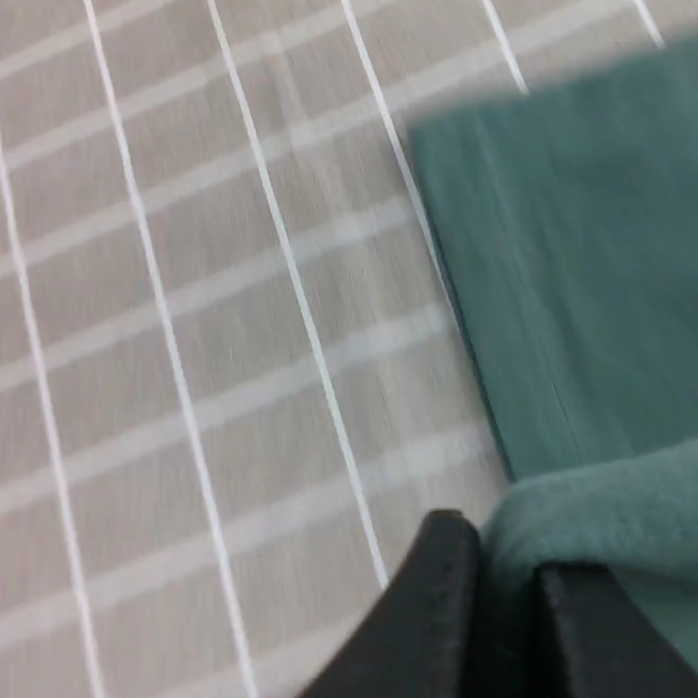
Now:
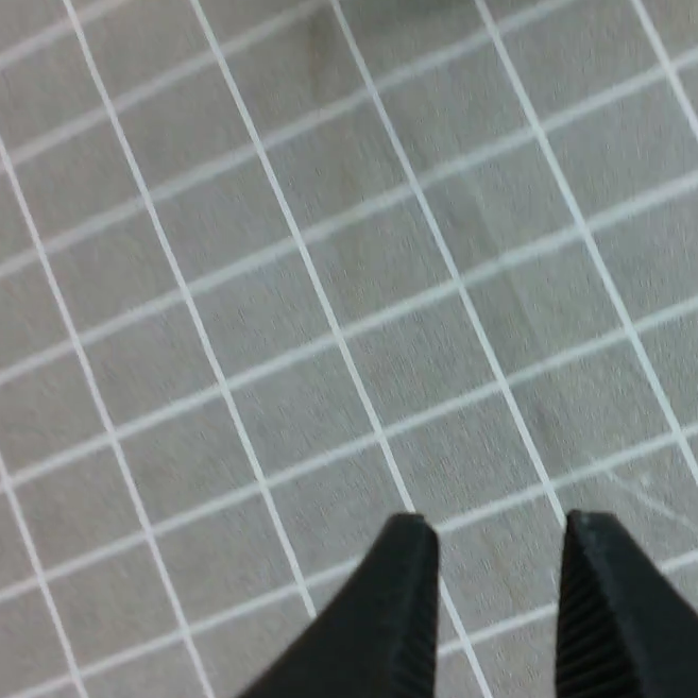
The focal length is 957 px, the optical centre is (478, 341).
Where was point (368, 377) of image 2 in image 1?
out of view
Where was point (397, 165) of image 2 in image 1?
out of view
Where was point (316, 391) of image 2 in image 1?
out of view
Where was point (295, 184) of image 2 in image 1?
out of view
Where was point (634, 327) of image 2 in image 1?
out of view
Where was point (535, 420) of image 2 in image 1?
out of view
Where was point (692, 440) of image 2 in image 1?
out of view
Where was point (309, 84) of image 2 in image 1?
out of view
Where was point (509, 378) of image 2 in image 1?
out of view
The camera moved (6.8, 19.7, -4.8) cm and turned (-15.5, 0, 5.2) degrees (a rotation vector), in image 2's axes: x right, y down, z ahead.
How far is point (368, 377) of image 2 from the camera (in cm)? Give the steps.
Same point in image 1: out of view, so can't triangulate
Depth by eye: about 34.1 cm
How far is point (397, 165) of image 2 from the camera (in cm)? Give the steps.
Same point in image 1: out of view, so can't triangulate
Depth by eye: about 34.1 cm
